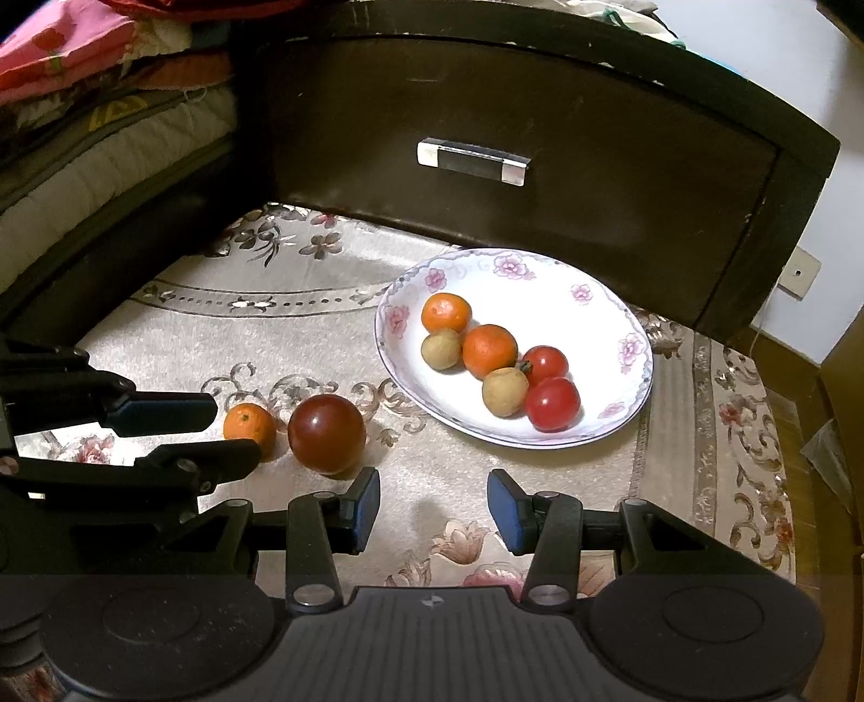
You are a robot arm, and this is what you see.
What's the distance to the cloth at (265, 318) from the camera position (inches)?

about 11.4 in

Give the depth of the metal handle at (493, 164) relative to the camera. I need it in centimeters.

about 27.2 cm

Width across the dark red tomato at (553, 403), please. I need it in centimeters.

about 3.2 cm

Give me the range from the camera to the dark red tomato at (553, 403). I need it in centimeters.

about 21.0 cm

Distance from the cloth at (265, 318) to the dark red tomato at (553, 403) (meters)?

about 0.220 m

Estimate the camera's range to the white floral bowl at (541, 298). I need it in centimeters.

about 30.2 cm

